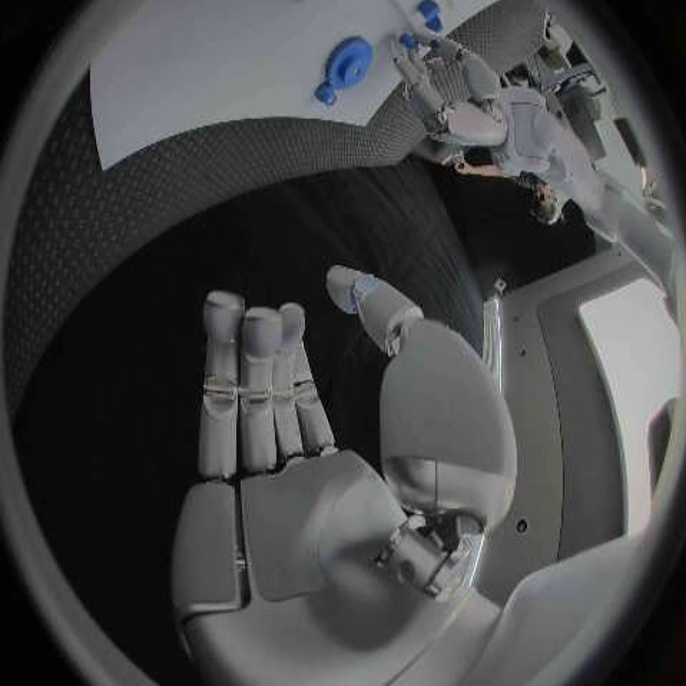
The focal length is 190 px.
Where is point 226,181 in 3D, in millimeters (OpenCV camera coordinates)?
(-151, -170, 188)

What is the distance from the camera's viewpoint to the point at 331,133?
250 mm

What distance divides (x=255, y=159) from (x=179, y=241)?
0.440ft

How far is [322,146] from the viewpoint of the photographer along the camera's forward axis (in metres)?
0.27

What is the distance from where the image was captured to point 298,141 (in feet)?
0.72

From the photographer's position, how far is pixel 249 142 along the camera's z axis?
0.534ft

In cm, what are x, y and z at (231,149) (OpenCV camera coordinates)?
(-12.6, -17.6, 15.1)

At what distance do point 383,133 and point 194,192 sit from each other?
0.42 m

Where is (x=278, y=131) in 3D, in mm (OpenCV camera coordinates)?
(-81, -216, 177)

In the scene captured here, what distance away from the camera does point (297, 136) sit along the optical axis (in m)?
0.21

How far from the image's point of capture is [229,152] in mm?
154

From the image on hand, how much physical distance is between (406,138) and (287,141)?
0.44 m

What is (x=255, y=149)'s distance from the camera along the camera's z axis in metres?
0.18

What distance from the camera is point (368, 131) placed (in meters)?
0.30

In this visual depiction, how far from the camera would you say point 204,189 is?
0.17 m
